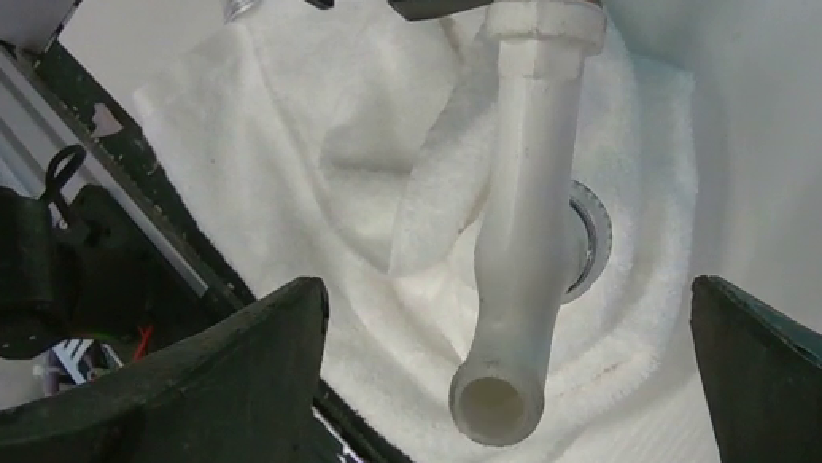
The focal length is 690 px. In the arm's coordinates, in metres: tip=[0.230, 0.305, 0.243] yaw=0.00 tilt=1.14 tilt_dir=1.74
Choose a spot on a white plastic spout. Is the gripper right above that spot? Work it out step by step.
White plastic spout: pixel (547, 27)
Where the gripper would land: (506, 289)
Offset right in the image ≈ 0.014 m
Offset up in the image ≈ 0.052 m
Image right, in the arm's axes = (cos(yaw), sin(yaw)) = (cos(0.00), sin(0.00)) = (1.000, 0.000)
Image up, in the arm's axes = (-sin(yaw), cos(yaw)) = (0.000, 1.000)
Move = offset right × image right + offset up × image up = 0.014 × (1.000, 0.000) + 0.052 × (0.000, 1.000) = (0.014, 0.052) m
New position = tip + move = (0.230, 0.305) + (0.014, 0.052) = (0.244, 0.357) m
Length of the move = √(0.014² + 0.052²) = 0.054 m
Lined up (within 0.02 m)? 0.054 ≥ 0.02, so no
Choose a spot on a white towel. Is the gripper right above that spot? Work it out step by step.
White towel: pixel (317, 118)
Where the gripper would land: (506, 289)
Offset right in the image ≈ -0.210 m
Offset up in the image ≈ 0.140 m
Image right, in the arm's axes = (cos(yaw), sin(yaw)) = (cos(0.00), sin(0.00)) = (1.000, 0.000)
Image up, in the arm's axes = (-sin(yaw), cos(yaw)) = (0.000, 1.000)
Move = offset right × image right + offset up × image up = -0.210 × (1.000, 0.000) + 0.140 × (0.000, 1.000) = (-0.210, 0.140) m
New position = tip + move = (0.230, 0.305) + (-0.210, 0.140) = (0.020, 0.445) m
Length of the move = √((-0.210)² + 0.140²) = 0.252 m
Lined up (within 0.02 m)? 0.252 ≥ 0.02, so no
